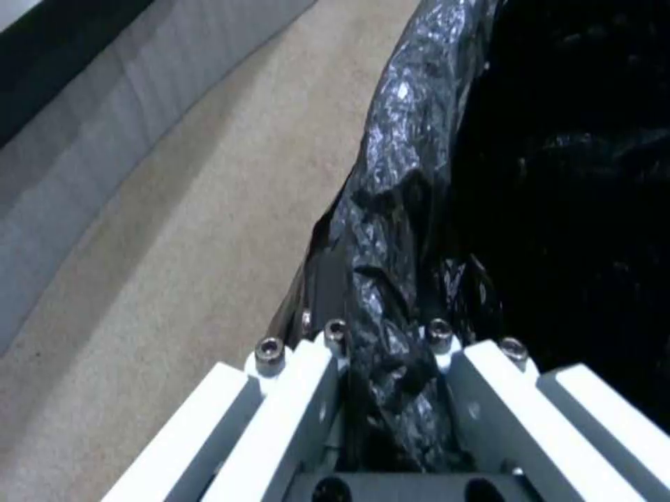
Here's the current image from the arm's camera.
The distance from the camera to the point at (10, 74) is thirty-two centimetres.
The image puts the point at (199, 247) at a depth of fifty-two centimetres.
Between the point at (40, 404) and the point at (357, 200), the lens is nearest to the point at (357, 200).
